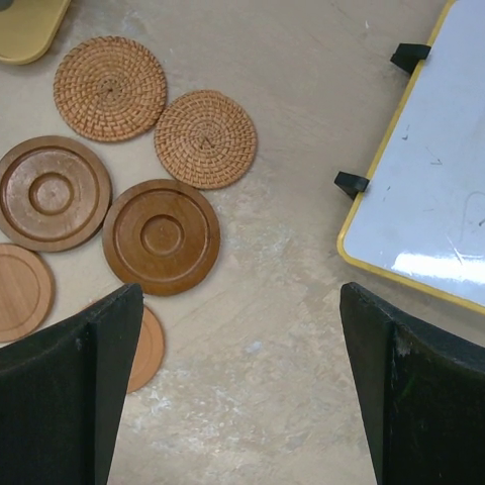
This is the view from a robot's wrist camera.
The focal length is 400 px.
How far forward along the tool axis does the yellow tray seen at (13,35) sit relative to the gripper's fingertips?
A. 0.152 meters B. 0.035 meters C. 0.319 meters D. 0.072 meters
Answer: C
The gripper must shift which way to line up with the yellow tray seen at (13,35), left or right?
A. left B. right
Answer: A
